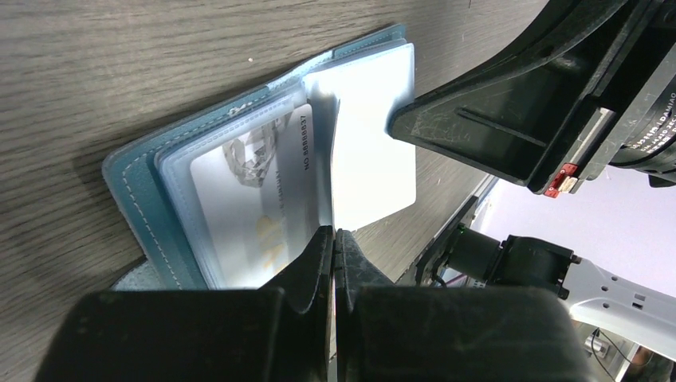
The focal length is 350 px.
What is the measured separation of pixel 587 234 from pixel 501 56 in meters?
0.650

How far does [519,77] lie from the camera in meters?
0.169

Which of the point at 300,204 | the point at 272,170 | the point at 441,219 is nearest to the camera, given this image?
the point at 272,170

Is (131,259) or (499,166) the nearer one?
(131,259)

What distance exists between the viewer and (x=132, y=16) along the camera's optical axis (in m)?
0.085

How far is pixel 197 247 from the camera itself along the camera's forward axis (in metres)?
0.121

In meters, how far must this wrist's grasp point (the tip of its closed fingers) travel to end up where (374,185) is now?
0.055

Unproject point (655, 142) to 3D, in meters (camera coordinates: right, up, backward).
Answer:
(0.161, 0.025, -0.173)

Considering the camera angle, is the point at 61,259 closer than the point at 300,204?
Yes

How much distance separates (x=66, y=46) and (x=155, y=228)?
0.177 feet

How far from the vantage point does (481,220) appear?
715mm

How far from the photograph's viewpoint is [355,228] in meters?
0.196

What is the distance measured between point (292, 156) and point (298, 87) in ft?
0.092

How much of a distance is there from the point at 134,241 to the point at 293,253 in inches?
3.06

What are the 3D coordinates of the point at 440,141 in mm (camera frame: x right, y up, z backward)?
(56, 28, -187)

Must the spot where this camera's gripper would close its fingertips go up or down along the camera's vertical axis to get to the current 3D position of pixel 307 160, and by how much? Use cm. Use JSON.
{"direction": "up", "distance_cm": 3.2}

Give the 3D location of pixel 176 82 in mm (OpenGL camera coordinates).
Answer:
(-47, 32, -100)

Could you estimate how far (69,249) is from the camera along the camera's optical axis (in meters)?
0.093

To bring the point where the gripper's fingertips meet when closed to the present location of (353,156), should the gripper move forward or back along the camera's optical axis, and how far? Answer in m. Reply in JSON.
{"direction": "forward", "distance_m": 0.026}

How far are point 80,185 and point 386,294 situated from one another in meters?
0.092

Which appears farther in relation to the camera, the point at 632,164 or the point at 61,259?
the point at 632,164

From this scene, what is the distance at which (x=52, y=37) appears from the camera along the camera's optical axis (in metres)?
0.075

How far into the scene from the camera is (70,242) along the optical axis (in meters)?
0.093

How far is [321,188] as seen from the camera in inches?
6.77

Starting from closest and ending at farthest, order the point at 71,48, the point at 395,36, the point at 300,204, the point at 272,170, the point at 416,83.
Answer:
the point at 71,48 < the point at 272,170 < the point at 300,204 < the point at 395,36 < the point at 416,83

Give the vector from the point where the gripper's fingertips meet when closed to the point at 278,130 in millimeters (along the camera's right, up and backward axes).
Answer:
(-20, 42, 15)

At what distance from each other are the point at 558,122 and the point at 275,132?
138 mm
